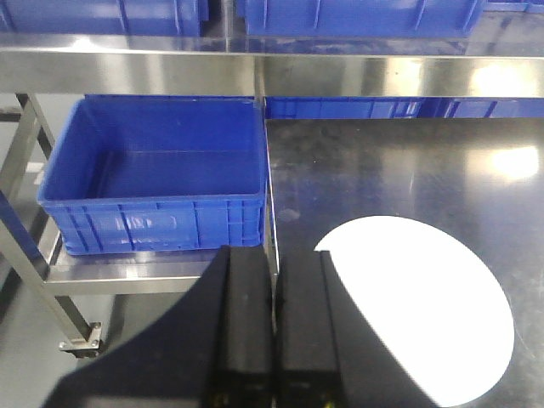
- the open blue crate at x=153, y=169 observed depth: 105 cm
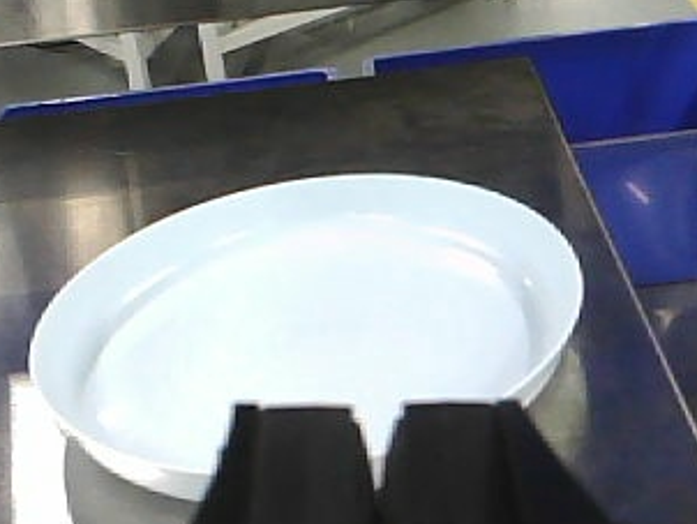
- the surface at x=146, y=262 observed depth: 45 cm
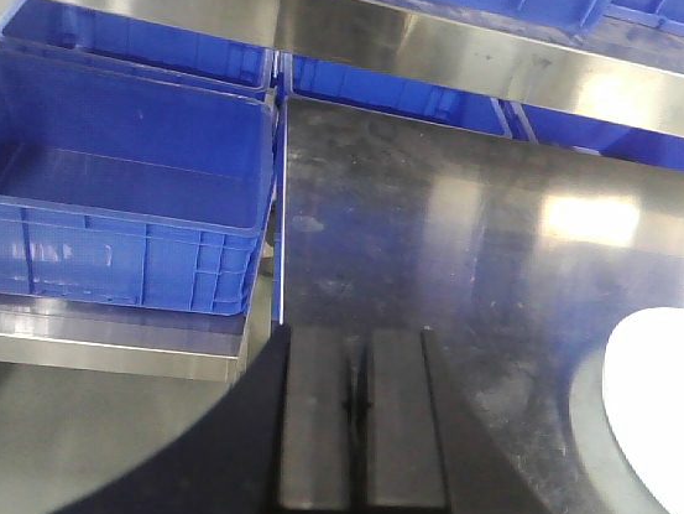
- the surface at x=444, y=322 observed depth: 39 cm
